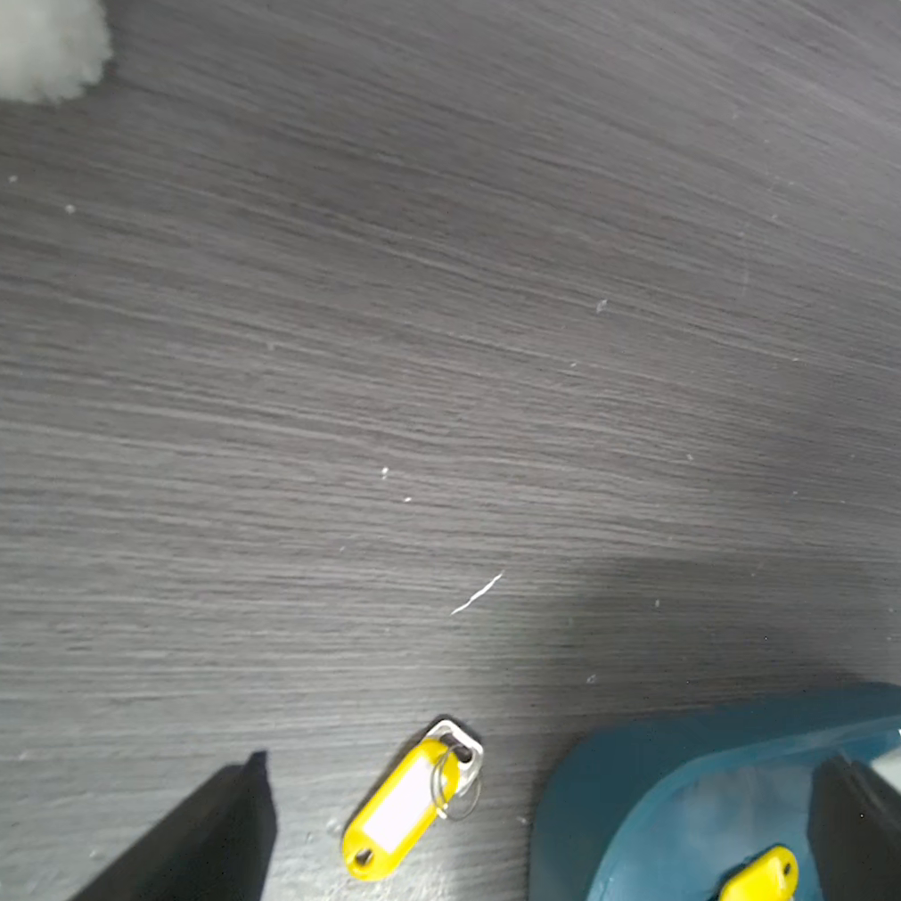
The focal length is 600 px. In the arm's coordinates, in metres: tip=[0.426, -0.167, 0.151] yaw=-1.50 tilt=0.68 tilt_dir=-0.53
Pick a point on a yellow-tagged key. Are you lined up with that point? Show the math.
Yellow-tagged key: pixel (756, 892)
Spot straight below the gripper: (374, 643)
Gap right in the picture ~ 0.165 m
Gap up in the picture ~ -0.115 m
Picture right, in the arm's axes = (cos(yaw), sin(yaw)) = (cos(-1.50), sin(-1.50)) = (0.071, -0.997)
Picture up, in the arm's axes = (-sin(yaw), cos(yaw)) = (0.997, 0.071)
Move = gap right * picture right + gap up * picture up = 0.165 * (0.071, -0.997) + (-0.115) * (0.997, 0.071) = (-0.103, -0.173) m
New position = tip + move = (0.426, -0.167) + (-0.103, -0.173) = (0.323, -0.340) m
Distance to move = sqrt((-0.103)**2 + (-0.173)**2) = 0.201 m
Lined up (within 0.02 m)? 0.201 >= 0.02, so no
